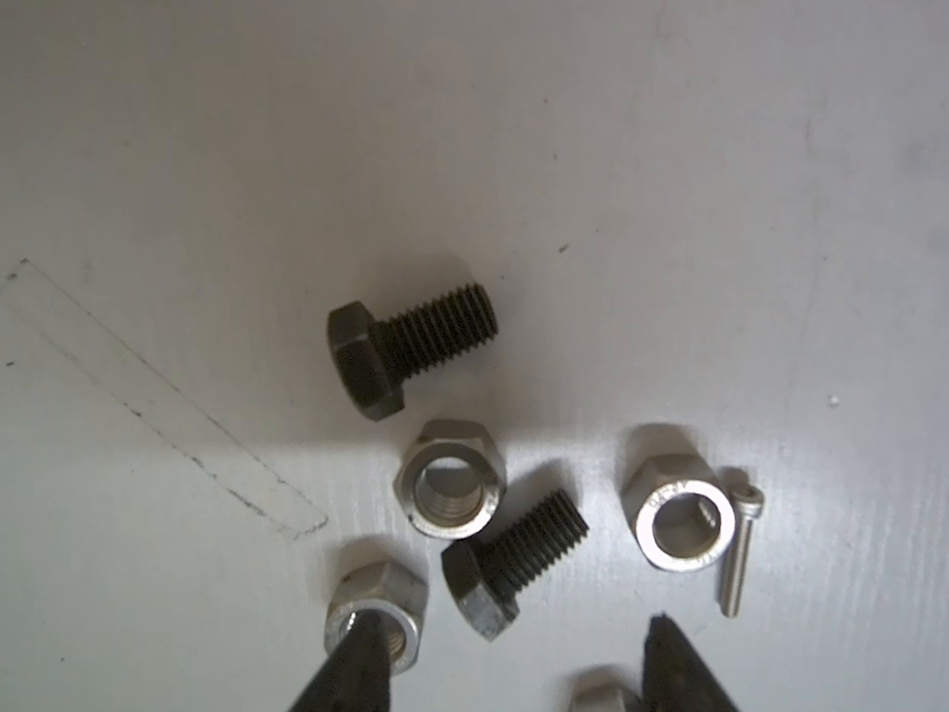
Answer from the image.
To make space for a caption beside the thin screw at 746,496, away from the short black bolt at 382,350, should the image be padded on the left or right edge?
right
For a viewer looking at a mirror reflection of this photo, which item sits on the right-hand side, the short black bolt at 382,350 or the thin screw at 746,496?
the short black bolt
